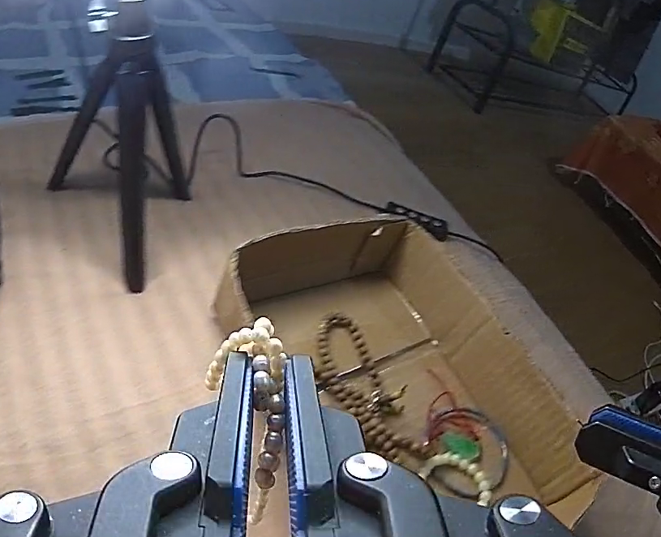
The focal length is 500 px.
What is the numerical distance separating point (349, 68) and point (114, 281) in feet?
5.117

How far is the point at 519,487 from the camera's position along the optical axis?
324 mm

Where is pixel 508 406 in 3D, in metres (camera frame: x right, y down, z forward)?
(0.135, 0.103, 0.349)

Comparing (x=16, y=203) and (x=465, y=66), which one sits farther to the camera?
(x=465, y=66)

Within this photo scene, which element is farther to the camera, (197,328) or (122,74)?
(197,328)

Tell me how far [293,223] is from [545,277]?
0.917m

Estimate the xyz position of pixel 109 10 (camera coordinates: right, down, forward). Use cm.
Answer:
(-13.1, -15.8, 25.4)

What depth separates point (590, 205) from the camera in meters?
1.581

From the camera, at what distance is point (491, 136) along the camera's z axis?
5.495ft

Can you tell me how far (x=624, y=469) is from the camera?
0.500 ft

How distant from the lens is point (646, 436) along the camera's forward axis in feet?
0.516

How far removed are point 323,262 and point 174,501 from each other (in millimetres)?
310

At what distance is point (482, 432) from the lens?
347 millimetres

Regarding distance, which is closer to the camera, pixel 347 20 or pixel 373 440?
pixel 373 440

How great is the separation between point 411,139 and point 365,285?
1.121 metres

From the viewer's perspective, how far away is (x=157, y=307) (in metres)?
0.338

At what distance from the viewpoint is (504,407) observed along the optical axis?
351 mm

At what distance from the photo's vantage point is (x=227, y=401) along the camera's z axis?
0.320 ft

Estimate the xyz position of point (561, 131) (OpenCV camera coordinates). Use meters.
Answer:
(1.063, -0.596, 2.038)

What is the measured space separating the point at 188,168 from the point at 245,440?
1.344ft

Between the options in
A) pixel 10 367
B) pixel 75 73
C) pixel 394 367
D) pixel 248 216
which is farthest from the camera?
pixel 75 73

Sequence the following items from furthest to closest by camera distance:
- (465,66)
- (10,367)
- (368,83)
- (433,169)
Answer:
(465,66), (368,83), (433,169), (10,367)

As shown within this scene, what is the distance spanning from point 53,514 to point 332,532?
0.150 ft
